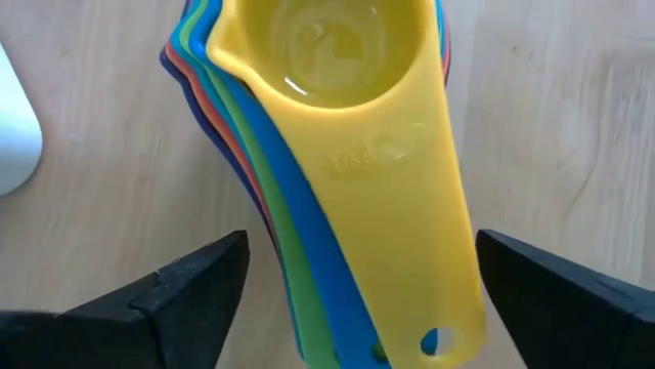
Which is closest to the camera between pixel (273,195) and pixel (578,70)? Answer in a sentence.

Pixel (273,195) is the nearer one.

In this photo, does pixel (466,169) lie less than 3 inches from the point the shot was taken from?

Nope

Tell me how far into the scene pixel (354,171) sits, measured from the camera. Tell me briefly.

About 3.0 inches from the camera.

Give me the depth of pixel (445,333). Tell me briefly.

Maybe 3.4 inches.

